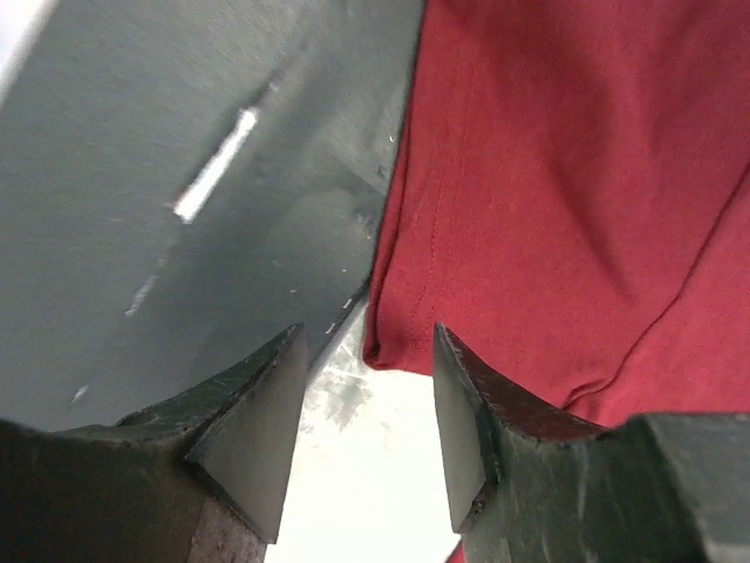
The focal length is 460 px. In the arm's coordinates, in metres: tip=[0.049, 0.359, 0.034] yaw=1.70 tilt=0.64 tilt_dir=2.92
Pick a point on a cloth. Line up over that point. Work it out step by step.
Cloth: pixel (566, 219)
Spot straight below the gripper: (355, 313)
Gap right in the image ≈ 0.083 m
Gap up in the image ≈ 0.032 m
Image right, in the arm's axes = (cos(yaw), sin(yaw)) = (cos(1.70), sin(1.70)) = (-0.129, 0.992)
Image up, in the arm's axes = (-sin(yaw), cos(yaw)) = (-0.992, -0.129)
Move = gap right × image right + gap up × image up = 0.083 × (-0.129, 0.992) + 0.032 × (-0.992, -0.129) = (-0.042, 0.078) m
New position = tip + move = (0.049, 0.359) + (-0.042, 0.078) = (0.007, 0.437) m
Distance to move = √((-0.042)² + 0.078²) = 0.089 m
Already lined up (within 0.02 m)? 0.089 ≥ 0.02, so no
